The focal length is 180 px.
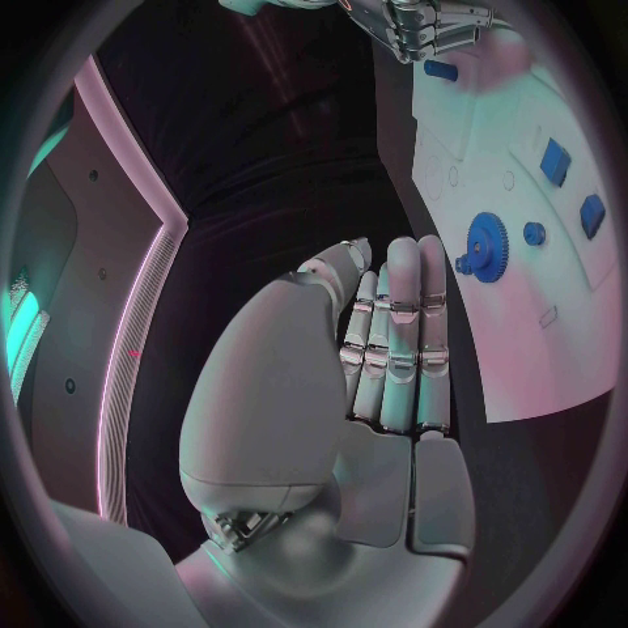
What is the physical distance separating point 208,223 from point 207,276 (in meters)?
0.58

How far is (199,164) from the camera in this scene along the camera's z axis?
1.14 metres

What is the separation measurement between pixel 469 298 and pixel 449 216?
0.339 feet

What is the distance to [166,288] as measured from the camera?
3.984 ft

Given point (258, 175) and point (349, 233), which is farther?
point (258, 175)

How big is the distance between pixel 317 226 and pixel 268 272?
291 mm

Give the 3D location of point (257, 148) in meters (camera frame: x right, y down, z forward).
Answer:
(-0.435, -0.967, 1.026)

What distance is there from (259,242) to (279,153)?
596mm

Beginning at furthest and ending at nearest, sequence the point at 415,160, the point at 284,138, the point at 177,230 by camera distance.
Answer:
the point at 177,230
the point at 284,138
the point at 415,160

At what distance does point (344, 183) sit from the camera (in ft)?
2.80

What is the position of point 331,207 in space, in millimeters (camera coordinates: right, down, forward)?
(74, -428, 819)

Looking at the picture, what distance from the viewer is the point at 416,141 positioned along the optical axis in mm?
245

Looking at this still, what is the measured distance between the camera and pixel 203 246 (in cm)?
118.8

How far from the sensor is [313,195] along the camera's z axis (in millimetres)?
898

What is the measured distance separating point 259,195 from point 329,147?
1.786ft

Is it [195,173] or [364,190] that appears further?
[195,173]

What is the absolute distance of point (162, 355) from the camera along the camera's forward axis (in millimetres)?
904

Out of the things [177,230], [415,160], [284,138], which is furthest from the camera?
[177,230]

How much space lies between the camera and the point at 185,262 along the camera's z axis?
4.036 ft

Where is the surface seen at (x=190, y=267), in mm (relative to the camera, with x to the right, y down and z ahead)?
(-994, -293, 1160)

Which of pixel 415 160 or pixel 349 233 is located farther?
pixel 349 233

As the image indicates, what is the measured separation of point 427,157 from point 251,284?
0.80m

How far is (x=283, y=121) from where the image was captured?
883mm
